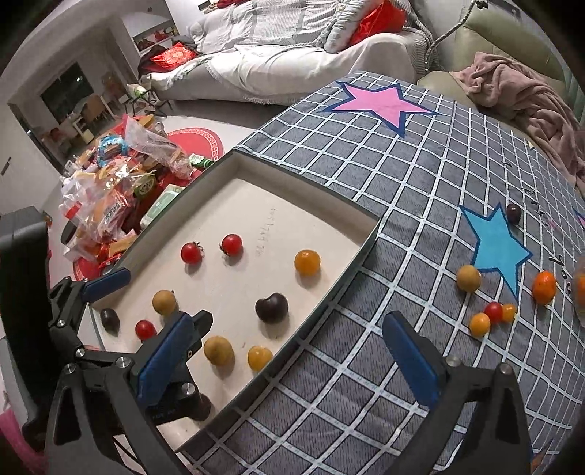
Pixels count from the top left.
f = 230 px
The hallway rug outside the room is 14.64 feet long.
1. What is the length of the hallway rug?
14.64 feet
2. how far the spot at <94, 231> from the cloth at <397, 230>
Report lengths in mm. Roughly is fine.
712
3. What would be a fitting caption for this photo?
A robot gripper hovers over a table scattered with small colourful tomatoes and star-shaped cutouts.
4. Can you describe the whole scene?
A black gripper reaches over a table with a grey and white checked cover, where a large shallow tray holds small round produce in red, orange, brownish and dark shades. More of it lies on the cover near a blue star, and a pink star sits further back. Behind the table are a covered sofa, a heap of colourful packaging and a draped brownish-pink cloth.
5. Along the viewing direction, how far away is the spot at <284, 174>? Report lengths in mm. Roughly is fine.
235
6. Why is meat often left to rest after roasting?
Resting lets the juices settle back through the meat, so less runs out when it is carved.
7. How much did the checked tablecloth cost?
The photo doesn't show a price, so I can't tell what the tablecloth cost.
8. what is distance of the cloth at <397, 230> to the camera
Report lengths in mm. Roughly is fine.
209
